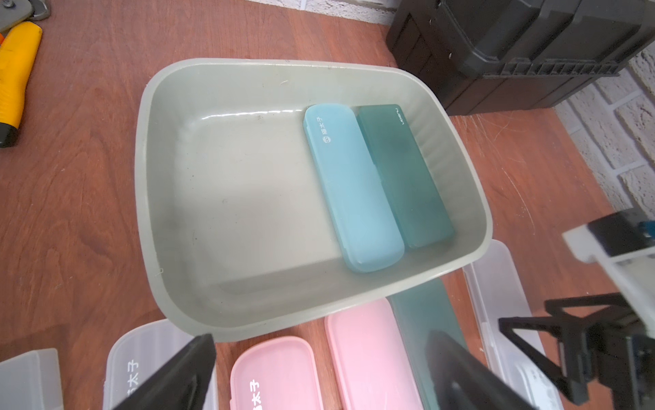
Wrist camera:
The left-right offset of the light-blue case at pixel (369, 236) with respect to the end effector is fifty-three millimetres to the right.
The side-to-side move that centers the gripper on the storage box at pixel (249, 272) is seventy-five millimetres to the left.
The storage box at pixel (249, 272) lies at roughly two hundred thirty-two millimetres from the camera.
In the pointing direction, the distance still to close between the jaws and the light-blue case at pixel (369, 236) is one hundred sixty millimetres.
